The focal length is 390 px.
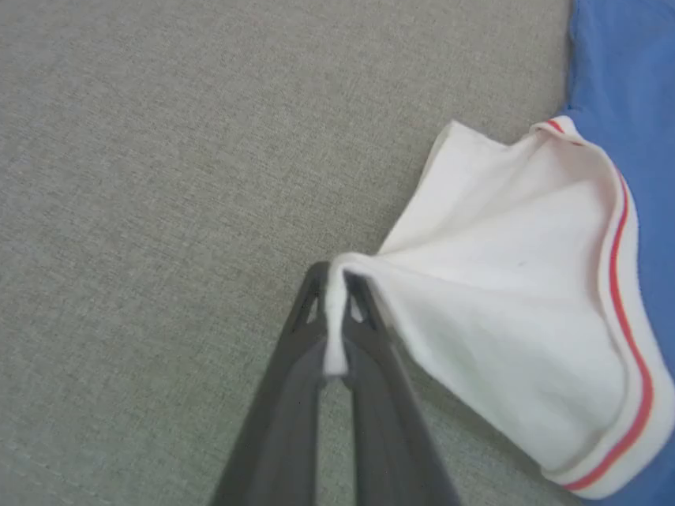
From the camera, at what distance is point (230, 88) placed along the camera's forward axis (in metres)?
0.184

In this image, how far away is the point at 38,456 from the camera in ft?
0.388

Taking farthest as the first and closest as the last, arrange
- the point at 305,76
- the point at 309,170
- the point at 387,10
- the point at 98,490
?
the point at 387,10, the point at 305,76, the point at 309,170, the point at 98,490

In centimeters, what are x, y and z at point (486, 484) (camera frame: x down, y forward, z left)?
(7.9, 13.3, -5.1)

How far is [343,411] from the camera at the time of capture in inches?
5.36

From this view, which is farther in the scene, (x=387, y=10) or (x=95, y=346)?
(x=387, y=10)

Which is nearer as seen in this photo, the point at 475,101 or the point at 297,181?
the point at 297,181

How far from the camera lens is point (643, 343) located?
0.439 ft

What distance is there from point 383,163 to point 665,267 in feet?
0.434

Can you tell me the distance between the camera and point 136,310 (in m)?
0.139

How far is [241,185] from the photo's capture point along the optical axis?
0.537 ft

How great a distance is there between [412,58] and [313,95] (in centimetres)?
6.6

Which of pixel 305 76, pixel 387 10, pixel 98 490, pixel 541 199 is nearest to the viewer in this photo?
pixel 98 490

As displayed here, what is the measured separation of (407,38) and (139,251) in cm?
18.5

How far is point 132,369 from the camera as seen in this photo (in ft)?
0.432

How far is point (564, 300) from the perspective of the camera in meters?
0.134

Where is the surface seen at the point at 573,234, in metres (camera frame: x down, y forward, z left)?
(-0.007, 0.146, -0.088)

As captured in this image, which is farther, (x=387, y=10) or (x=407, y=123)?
(x=387, y=10)

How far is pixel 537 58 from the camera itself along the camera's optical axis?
0.756ft

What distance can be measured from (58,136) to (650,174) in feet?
0.915

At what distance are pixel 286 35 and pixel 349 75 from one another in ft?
0.143

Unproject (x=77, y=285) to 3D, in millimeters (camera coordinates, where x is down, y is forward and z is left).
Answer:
(12, 139, 97)

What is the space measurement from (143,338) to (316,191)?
0.090 metres
